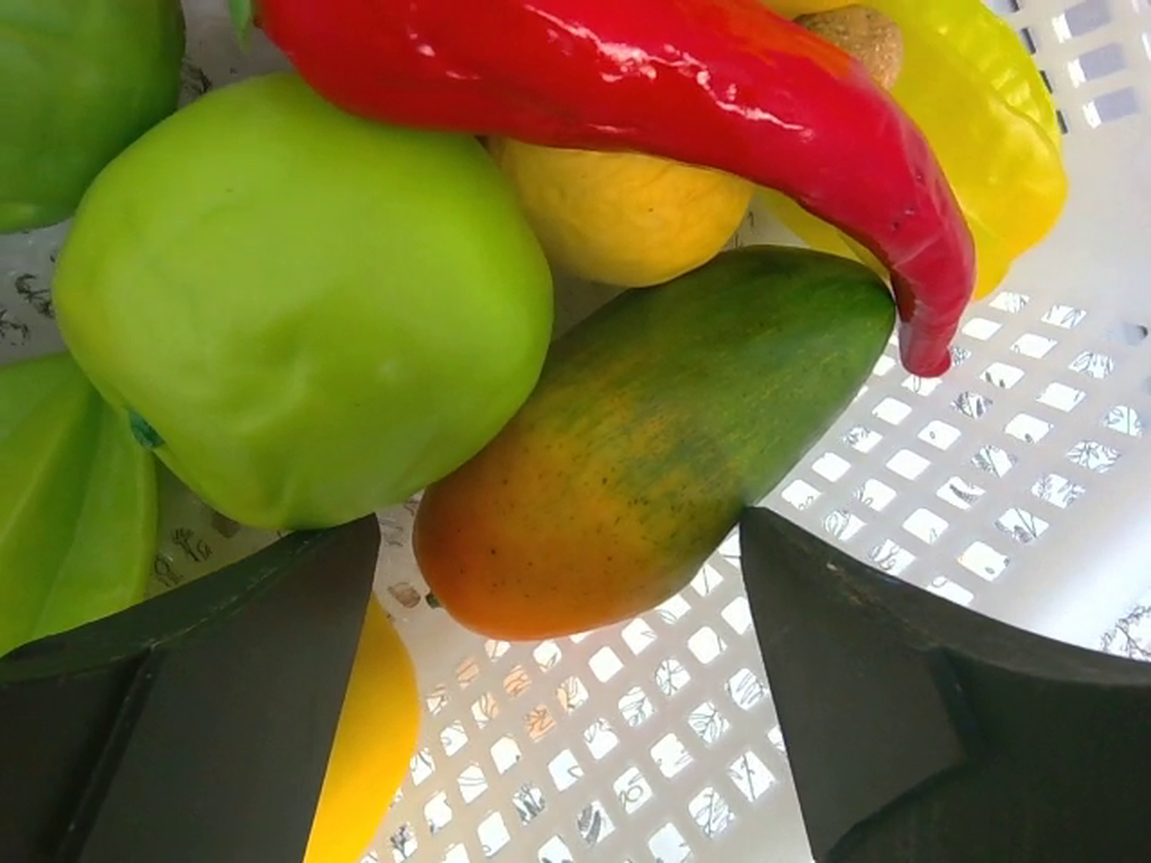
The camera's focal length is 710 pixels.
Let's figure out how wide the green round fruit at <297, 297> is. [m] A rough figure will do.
0.07 m
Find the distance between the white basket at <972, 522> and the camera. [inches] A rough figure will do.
5 in
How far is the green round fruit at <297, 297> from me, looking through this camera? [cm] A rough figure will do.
10 cm
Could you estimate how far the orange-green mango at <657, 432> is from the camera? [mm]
126 mm
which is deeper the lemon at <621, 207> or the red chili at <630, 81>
The lemon
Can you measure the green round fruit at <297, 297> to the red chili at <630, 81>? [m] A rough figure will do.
0.05 m
